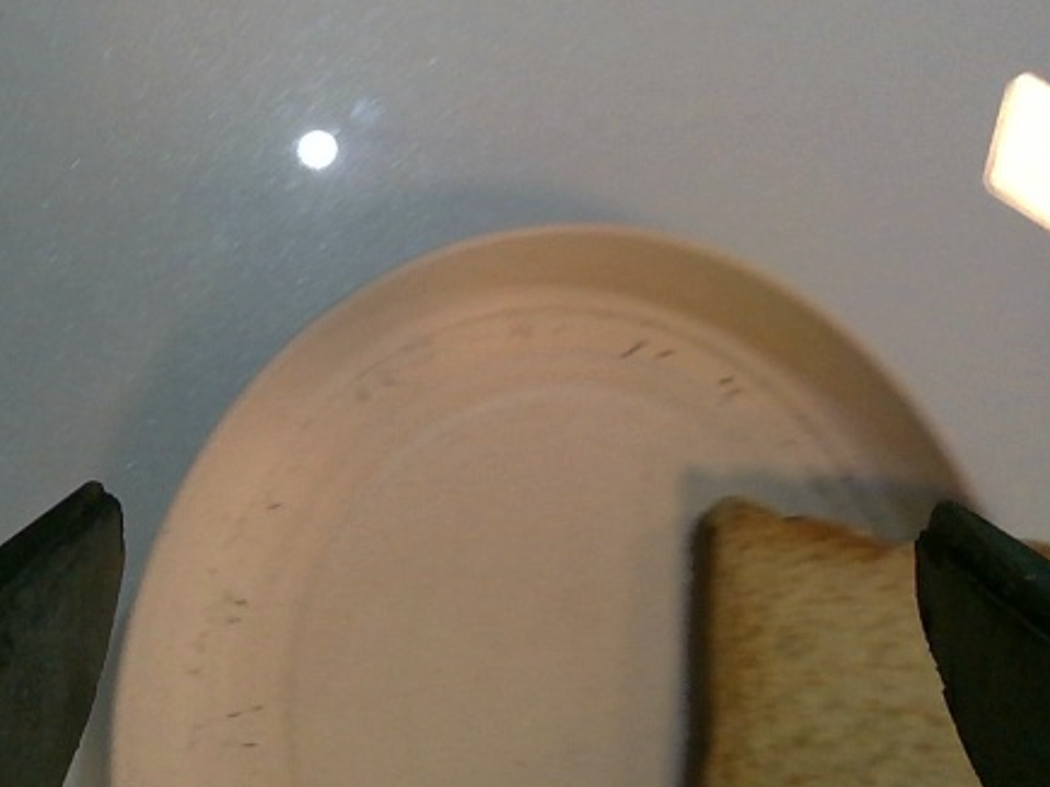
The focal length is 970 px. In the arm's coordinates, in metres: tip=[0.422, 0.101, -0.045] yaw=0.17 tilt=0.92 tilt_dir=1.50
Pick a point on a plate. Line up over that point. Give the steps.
Plate: pixel (404, 657)
Where the gripper would land: (281, 609)
Gap right in the picture ≈ 0.031 m
Gap up in the picture ≈ -0.010 m
Picture right, in the arm's axes = (cos(yaw), sin(yaw)) = (cos(0.17), sin(0.17)) = (0.986, 0.169)
Picture up, in the arm's axes = (-sin(yaw), cos(yaw)) = (-0.169, 0.986)
Move = gap right · picture right + gap up · picture up = 0.031 · (0.986, 0.169) + (-0.010) · (-0.169, 0.986) = (0.032, -0.005) m
Target = tip + move = (0.422, 0.101) + (0.032, -0.005) = (0.454, 0.096) m
Length of the move = √(0.032² + (-0.005)²) = 0.032 m
Lined up already (within 0.02 m)? 0.032 ≥ 0.02, so no
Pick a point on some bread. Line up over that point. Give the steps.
Bread: pixel (838, 780)
Where the gripper would land: (281, 609)
Gap right in the picture ≈ 0.125 m
Gap up in the picture ≈ -0.035 m
Picture right, in the arm's axes = (cos(yaw), sin(yaw)) = (cos(0.17), sin(0.17)) = (0.986, 0.169)
Picture up, in the arm's axes = (-sin(yaw), cos(yaw)) = (-0.169, 0.986)
Move = gap right · picture right + gap up · picture up = 0.125 · (0.986, 0.169) + (-0.035) · (-0.169, 0.986) = (0.129, -0.013) m
Target = tip + move = (0.422, 0.101) + (0.129, -0.013) = (0.551, 0.088) m
Length of the move = √(0.129² + (-0.013)²) = 0.130 m
Lined up already (within 0.02 m)? 0.130 ≥ 0.02, so no
